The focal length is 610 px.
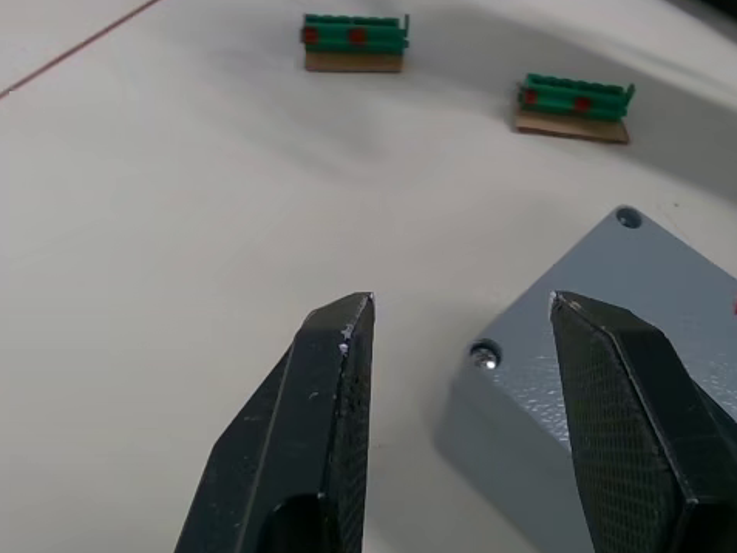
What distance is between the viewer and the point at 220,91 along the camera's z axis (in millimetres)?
249

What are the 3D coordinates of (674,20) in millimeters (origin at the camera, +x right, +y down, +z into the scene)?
(157, -131, 299)

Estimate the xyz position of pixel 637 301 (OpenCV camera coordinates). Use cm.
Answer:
(7.0, 0.7, 15.4)

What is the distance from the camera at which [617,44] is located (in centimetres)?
28.3

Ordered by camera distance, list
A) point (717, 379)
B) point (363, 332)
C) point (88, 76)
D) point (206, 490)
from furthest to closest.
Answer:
point (88, 76)
point (717, 379)
point (363, 332)
point (206, 490)

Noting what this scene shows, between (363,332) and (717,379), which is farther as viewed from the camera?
(717,379)

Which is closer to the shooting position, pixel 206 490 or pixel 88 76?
pixel 206 490

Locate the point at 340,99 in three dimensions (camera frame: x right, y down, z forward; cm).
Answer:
(-1.1, -7.2, 24.8)

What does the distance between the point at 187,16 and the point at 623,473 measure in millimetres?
269

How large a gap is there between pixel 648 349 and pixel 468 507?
0.312ft

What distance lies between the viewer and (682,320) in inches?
5.94

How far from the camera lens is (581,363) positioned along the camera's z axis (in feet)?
0.277

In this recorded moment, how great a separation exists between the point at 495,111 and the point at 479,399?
5.62 inches

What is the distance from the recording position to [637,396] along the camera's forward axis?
0.067 m

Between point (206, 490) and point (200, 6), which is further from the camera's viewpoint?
point (200, 6)

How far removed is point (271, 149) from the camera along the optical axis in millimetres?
233

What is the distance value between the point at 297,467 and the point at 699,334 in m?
0.126

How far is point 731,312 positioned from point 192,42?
0.231 metres

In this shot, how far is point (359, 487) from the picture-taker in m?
0.075

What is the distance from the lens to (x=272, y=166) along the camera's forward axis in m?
0.228

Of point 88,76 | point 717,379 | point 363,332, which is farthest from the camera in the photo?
point 88,76

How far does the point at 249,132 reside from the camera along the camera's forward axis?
0.779 feet

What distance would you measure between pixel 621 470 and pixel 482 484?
9.0cm
